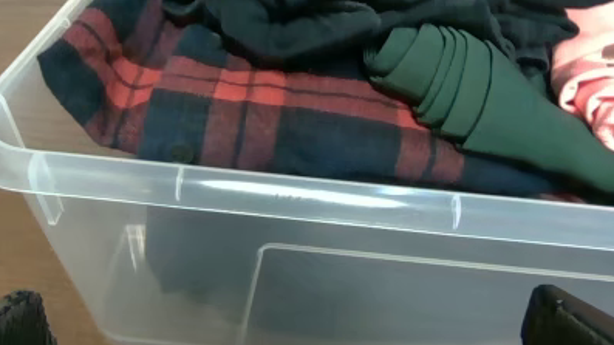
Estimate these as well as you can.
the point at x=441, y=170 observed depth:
21.6 cm
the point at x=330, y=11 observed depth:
20.4 cm
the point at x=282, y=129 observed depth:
20.1 cm
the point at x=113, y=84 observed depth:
19.7 cm
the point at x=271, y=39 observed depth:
21.5 cm
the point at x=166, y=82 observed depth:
20.2 cm
